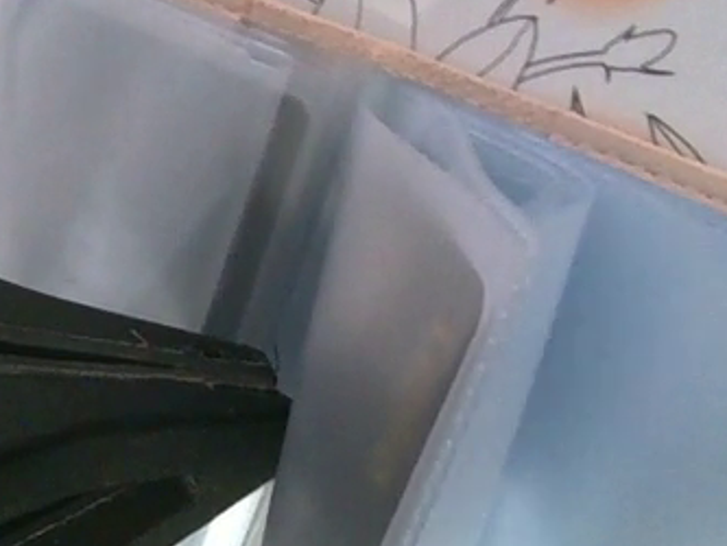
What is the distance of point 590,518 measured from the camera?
117mm

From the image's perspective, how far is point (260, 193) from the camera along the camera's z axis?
12.6cm

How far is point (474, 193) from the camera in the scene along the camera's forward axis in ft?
0.33

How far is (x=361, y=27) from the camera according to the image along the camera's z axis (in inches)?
4.92

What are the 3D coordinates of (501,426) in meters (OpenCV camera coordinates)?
(0.016, 0.019, 0.117)

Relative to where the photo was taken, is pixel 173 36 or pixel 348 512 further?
pixel 173 36

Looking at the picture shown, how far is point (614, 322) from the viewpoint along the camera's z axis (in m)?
0.11

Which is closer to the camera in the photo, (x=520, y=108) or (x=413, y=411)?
(x=413, y=411)

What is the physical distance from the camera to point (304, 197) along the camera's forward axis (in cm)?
12.4

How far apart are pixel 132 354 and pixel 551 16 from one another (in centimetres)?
6.3

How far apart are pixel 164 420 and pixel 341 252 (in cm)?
3.0

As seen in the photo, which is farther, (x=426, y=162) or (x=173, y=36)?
(x=173, y=36)

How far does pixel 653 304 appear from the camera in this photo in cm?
11.2

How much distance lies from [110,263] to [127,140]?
0.02 m

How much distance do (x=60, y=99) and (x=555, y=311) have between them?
0.08 m

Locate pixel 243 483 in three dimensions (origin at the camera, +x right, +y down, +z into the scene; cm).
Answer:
(-1.6, 2.7, 12.0)

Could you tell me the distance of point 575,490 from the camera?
0.386 feet

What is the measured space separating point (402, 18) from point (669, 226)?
0.04 m

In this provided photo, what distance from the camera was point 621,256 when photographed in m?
0.11

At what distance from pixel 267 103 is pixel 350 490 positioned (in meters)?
0.05

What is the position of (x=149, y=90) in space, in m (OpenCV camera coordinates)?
(-0.030, -0.025, 0.128)
